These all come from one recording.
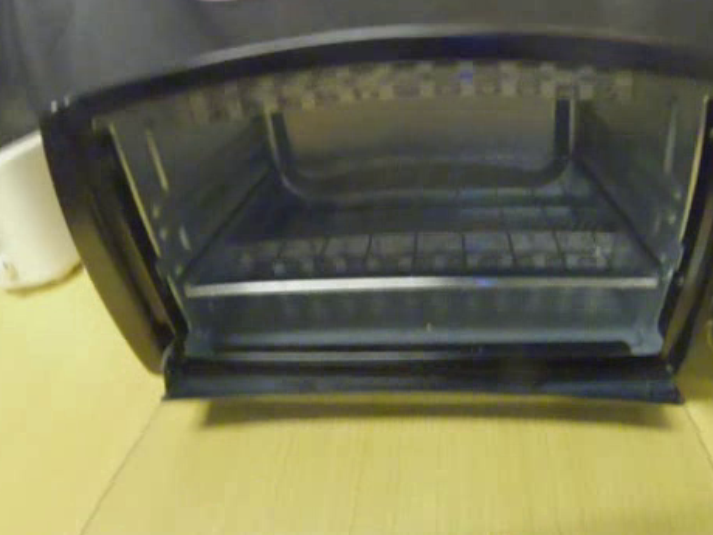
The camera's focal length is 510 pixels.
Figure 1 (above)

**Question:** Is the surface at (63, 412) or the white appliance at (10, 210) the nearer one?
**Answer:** The surface at (63, 412)

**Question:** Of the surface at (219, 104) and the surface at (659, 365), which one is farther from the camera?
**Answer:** The surface at (659, 365)

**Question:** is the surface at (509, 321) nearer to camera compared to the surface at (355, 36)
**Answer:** No

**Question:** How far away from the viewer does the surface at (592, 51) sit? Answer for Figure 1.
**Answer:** 14.9 centimeters

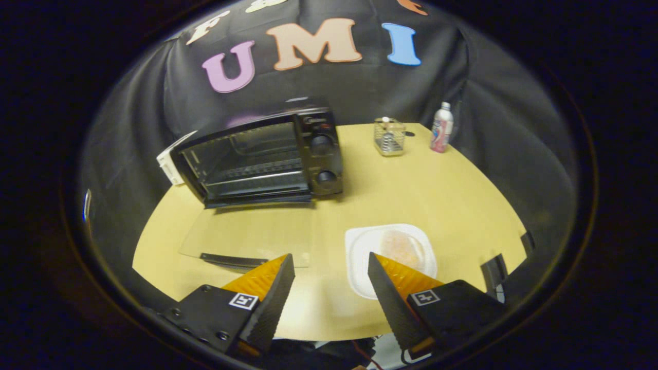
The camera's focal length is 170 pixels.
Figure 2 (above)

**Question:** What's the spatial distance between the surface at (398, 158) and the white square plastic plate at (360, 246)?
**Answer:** 33.6 centimeters

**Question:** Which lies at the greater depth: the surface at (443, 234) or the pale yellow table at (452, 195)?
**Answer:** The pale yellow table at (452, 195)

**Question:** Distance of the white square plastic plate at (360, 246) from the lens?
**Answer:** 26.3 centimeters

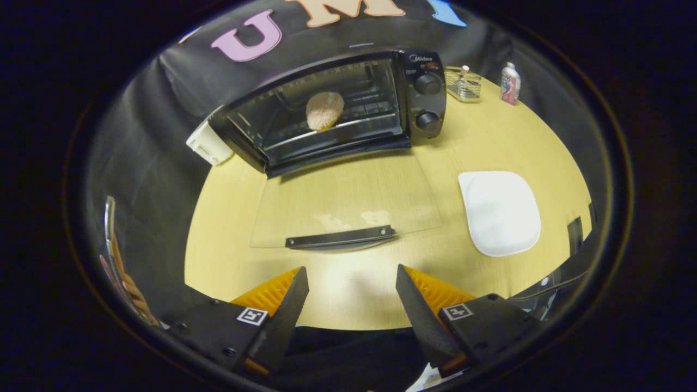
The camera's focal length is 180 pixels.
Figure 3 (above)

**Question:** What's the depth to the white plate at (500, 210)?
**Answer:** 20.3 centimeters

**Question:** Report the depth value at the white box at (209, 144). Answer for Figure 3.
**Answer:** 36.1 centimeters

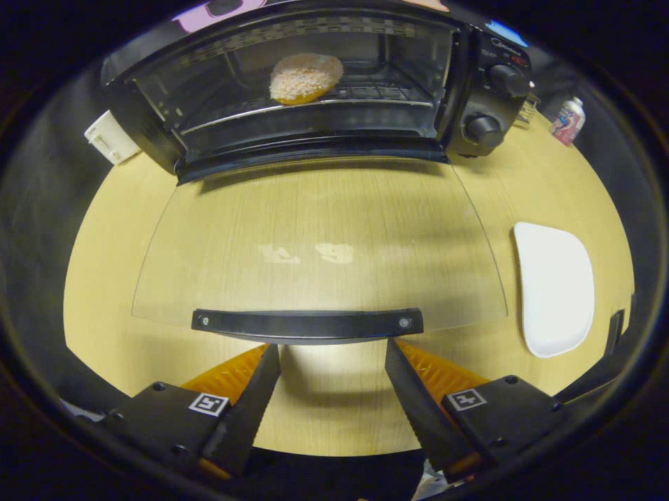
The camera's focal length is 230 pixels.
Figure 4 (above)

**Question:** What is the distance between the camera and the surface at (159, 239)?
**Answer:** 18.7 centimeters

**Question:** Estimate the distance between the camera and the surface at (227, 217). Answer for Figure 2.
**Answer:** 31.7 centimeters

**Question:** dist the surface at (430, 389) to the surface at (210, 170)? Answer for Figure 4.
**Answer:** 24.7 centimeters

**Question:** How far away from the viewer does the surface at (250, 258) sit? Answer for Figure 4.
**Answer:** 17.7 centimeters

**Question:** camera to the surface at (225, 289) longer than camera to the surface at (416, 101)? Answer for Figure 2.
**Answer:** No

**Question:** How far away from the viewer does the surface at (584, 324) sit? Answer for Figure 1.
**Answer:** 23.0 centimeters

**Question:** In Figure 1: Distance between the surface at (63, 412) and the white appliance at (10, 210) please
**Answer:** 24.5 centimeters

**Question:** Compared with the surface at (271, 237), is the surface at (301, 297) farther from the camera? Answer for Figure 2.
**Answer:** No

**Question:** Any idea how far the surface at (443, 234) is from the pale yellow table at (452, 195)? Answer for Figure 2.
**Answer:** 13.4 centimeters

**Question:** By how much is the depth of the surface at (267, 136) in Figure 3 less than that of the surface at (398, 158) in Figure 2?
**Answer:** 18.6 centimeters

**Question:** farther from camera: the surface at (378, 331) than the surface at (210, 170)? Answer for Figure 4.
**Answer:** No

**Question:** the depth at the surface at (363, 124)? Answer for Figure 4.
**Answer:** 17.6 centimeters

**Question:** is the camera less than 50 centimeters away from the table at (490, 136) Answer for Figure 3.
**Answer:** Yes

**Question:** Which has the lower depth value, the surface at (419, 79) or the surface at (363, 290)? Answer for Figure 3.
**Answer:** The surface at (419, 79)

